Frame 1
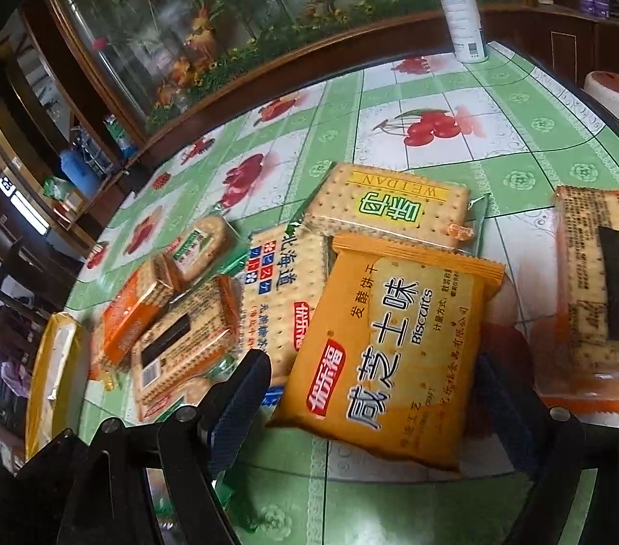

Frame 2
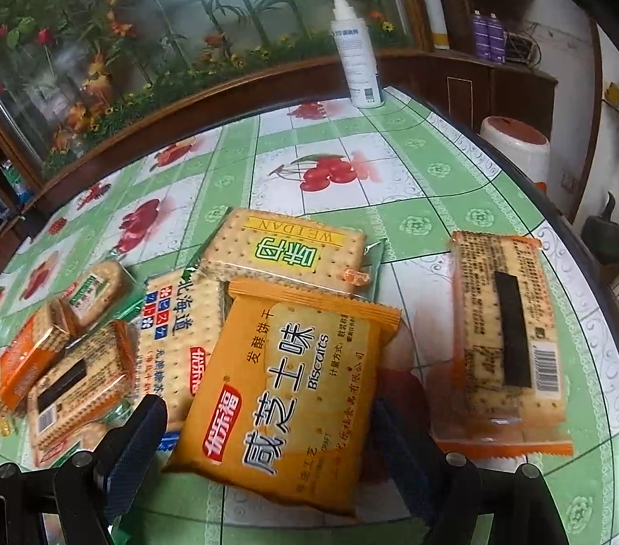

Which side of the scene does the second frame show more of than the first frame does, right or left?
right
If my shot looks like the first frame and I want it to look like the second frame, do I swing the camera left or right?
right
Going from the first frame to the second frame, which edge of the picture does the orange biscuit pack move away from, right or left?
right
